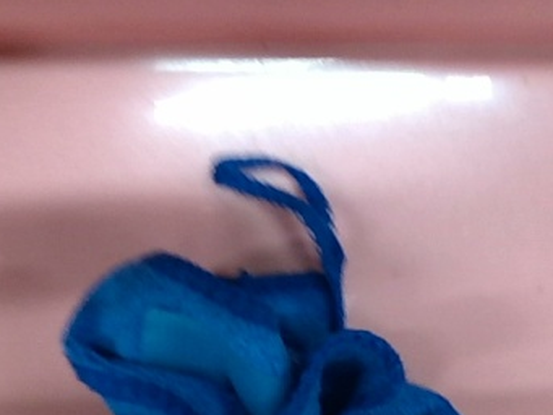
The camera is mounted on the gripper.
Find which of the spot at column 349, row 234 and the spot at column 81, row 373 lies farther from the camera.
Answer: the spot at column 349, row 234
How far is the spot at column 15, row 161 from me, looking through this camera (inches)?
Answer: about 6.6 inches
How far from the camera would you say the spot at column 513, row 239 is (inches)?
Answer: about 7.0 inches
